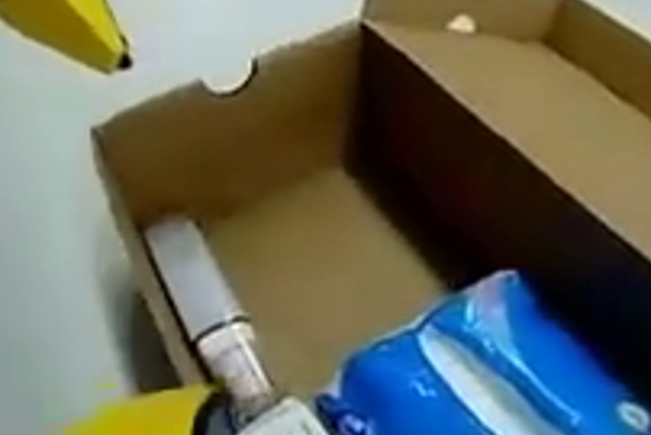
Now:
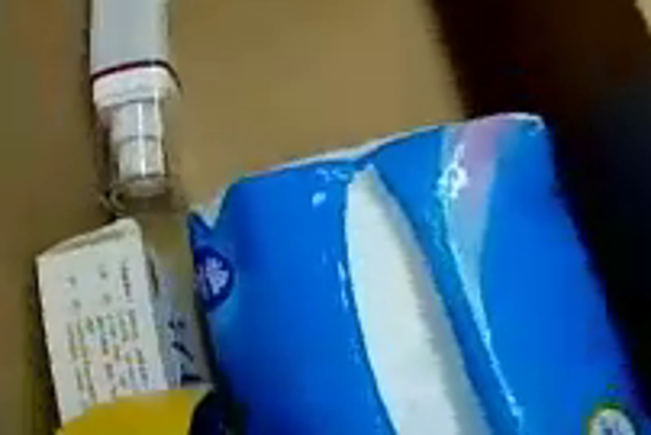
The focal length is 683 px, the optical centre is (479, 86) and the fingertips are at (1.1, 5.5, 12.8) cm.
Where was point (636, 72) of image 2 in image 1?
[569, 224]
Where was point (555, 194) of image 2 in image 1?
[542, 310]
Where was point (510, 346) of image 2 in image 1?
[555, 388]
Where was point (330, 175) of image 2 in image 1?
[407, 336]
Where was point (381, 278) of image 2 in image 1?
[463, 381]
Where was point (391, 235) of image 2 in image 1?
[459, 356]
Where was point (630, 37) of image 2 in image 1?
[558, 205]
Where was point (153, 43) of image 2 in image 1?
[226, 307]
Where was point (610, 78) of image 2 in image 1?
[551, 234]
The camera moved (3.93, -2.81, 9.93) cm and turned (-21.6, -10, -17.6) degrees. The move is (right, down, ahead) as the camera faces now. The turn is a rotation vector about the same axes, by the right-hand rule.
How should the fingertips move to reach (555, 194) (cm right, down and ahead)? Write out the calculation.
Match in image 1: (542, 310)
Lens distortion: too large to triangulate
Depth by eye: about 17.2 cm
Right of the camera = (x - centre x) * depth / focal length = (555 - 479) * 17.2 / 683 = 1.9 cm
Down from the camera = (y - centre y) * depth / focal length = (194 - 86) * 17.2 / 683 = 2.7 cm
Offset = (right, down, depth) - fingertips = (1.9, 2.7, 17.2) - (1.1, 5.5, 12.8) = (0.8, -2.8, 4.4) cm
If I closed now, would that point be between the fingertips? no
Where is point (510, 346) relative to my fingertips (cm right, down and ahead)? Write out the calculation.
Match in image 1: (555, 388)
Lens distortion: too large to triangulate
Depth by eye: about 13.8 cm
Right of the camera: about 0.7 cm
Down from the camera: about 5.5 cm
Offset = (right, down, depth) - fingertips = (0.7, 5.5, 13.8) - (1.1, 5.5, 12.8) = (-0.4, 0.0, 1.0) cm
If I closed now, would that point be between the fingertips? maybe
